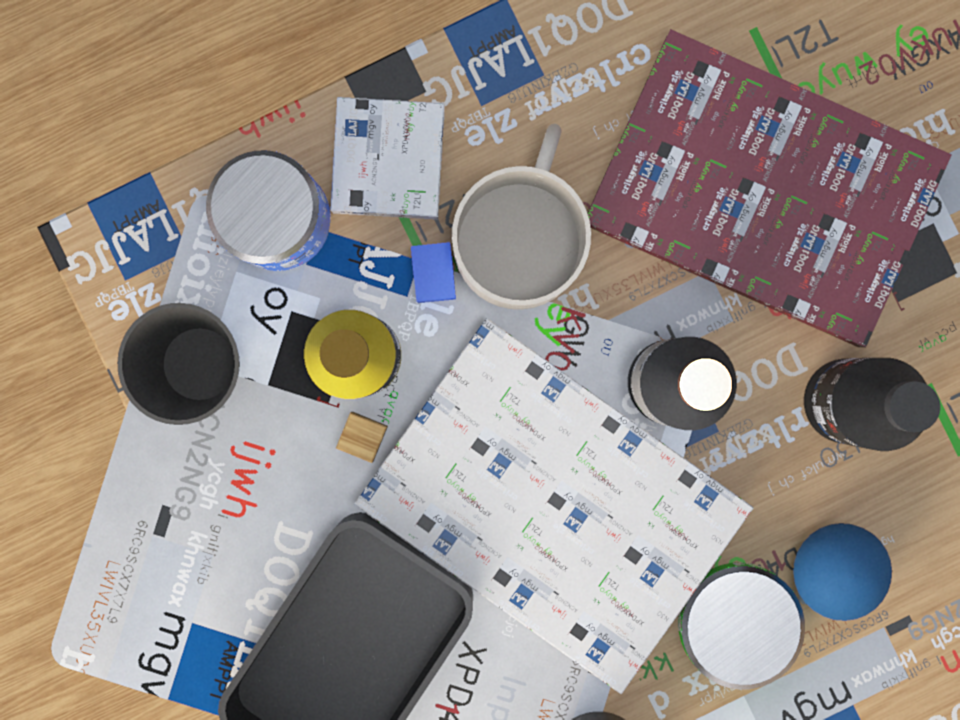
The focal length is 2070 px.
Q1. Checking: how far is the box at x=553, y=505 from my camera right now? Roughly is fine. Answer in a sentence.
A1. The box at x=553, y=505 appears at a camera distance of 1.4 m.

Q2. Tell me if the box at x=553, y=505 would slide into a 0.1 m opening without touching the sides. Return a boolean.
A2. false

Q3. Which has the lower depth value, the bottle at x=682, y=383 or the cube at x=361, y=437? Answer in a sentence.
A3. Of the bottle at x=682, y=383 and the cube at x=361, y=437, the one in front from the camera's view is the bottle.

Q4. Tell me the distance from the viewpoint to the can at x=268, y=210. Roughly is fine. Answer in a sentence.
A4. Relative to the camera, the can at x=268, y=210 sits at a depth of 1.3 m.

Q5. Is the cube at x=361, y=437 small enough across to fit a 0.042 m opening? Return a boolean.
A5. true

